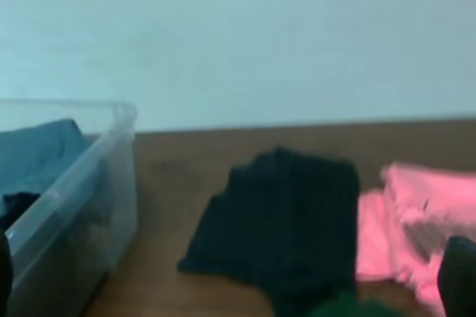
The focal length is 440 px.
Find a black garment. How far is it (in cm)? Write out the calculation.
Position in the image: (274, 238)
Endpoints: (223, 192), (354, 269)
Apparent span = √((354 - 223)² + (269 - 192)²) = 152 px
Actual span ≈ 14.7 cm
Distance from the camera = focal length · actual span / apparent span = 440 · 14.7 / 152 = 42.6 cm
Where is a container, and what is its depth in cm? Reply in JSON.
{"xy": [70, 237], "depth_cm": 32.6}
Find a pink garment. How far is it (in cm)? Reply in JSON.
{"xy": [432, 197], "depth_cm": 40.4}
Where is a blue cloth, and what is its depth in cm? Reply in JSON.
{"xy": [24, 157], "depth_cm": 39.2}
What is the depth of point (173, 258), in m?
0.417
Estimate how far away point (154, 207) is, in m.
0.494
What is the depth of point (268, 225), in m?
0.412
